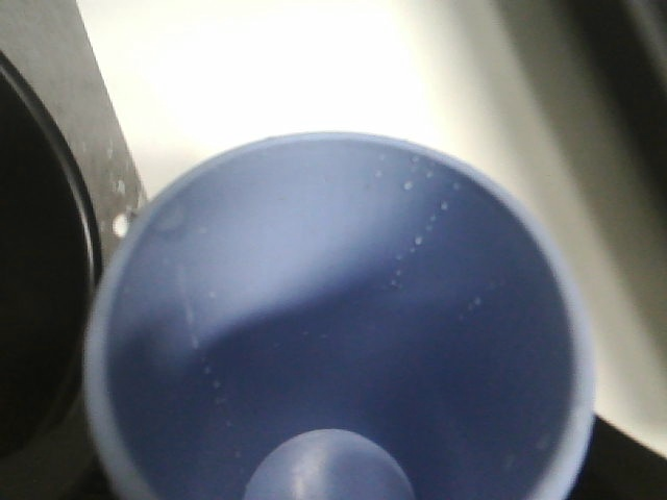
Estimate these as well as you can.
Input: How far does the camera sit from the surface at x=383, y=63? I need it in meters.
Output: 0.305 metres.
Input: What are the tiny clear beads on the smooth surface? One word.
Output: Droplets
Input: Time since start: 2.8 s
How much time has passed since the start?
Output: 2.8 seconds have passed since the start.
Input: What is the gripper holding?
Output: Can't tell; no fingers clearly visible
Input: Tell me which of the spot at pixel x=340, y=324 and the surface at x=405, y=148 sits nearer to the lens.
Output: The surface at x=405, y=148.
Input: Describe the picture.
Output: A close-up shows a round blue object with a rounded bump and small droplets, above a blurry white surface with a dark round object at the left.
